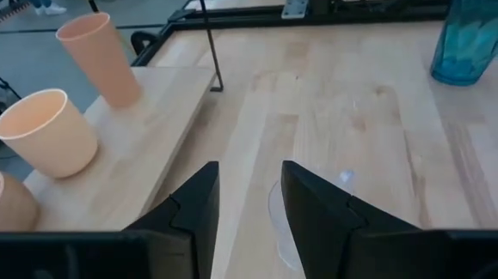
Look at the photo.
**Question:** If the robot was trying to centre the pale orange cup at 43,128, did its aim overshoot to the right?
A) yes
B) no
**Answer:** A

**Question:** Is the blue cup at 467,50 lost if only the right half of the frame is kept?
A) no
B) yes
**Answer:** A

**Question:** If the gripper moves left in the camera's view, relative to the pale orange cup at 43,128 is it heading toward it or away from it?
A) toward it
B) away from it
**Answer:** A

